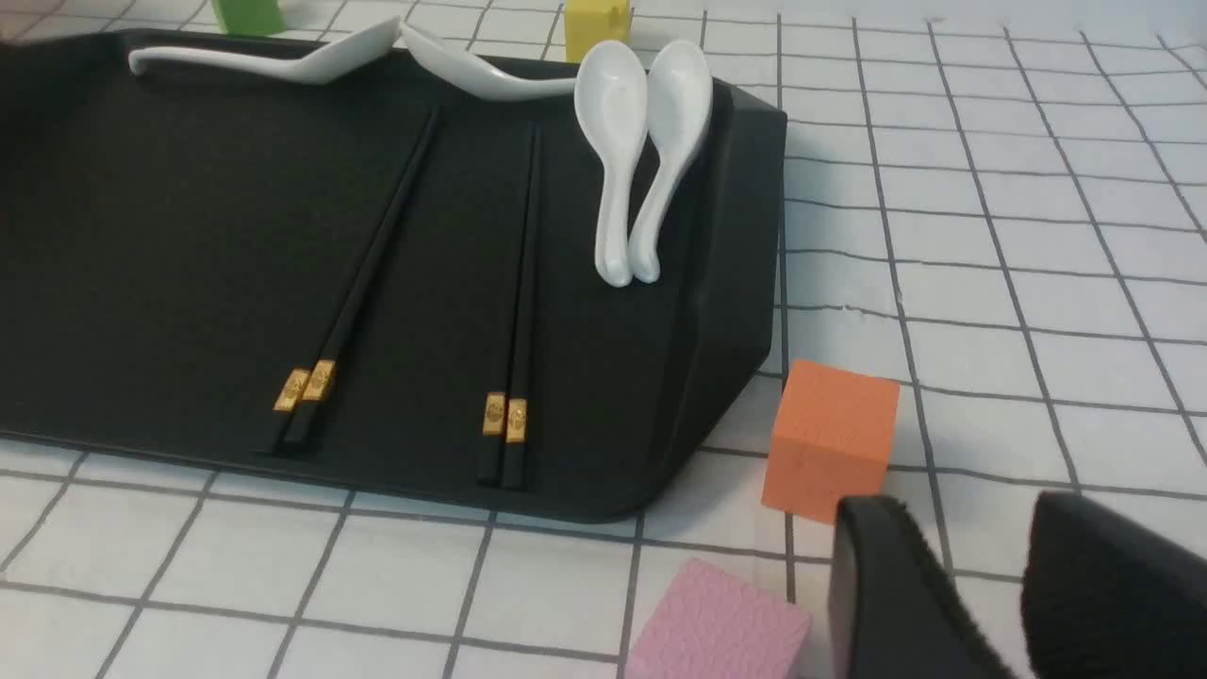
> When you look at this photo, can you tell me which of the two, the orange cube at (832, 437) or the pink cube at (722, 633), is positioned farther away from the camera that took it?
The orange cube.
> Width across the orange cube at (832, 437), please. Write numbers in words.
Three centimetres.
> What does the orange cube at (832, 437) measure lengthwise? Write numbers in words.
Five centimetres.
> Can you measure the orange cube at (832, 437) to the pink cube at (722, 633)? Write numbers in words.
Seven centimetres.
